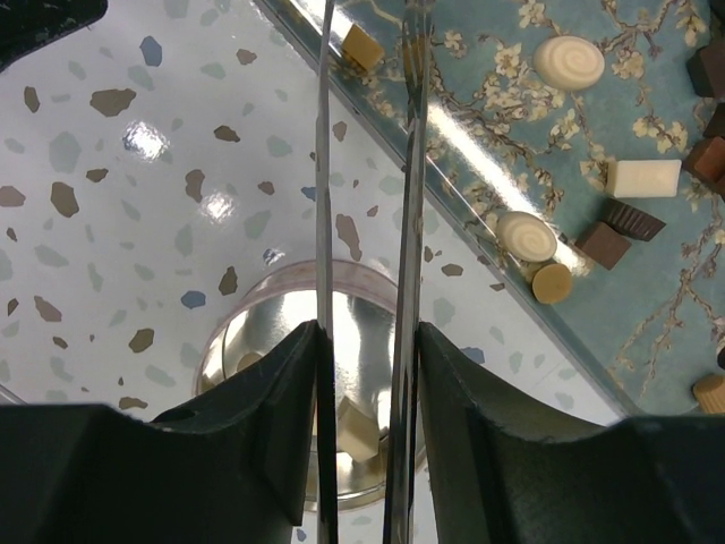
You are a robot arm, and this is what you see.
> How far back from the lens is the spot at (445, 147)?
0.263 m
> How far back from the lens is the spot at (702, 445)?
0.032 m
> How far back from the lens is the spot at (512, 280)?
0.271 m
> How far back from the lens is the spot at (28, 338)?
0.287 m
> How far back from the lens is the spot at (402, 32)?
0.232 m
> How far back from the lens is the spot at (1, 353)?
0.289 m
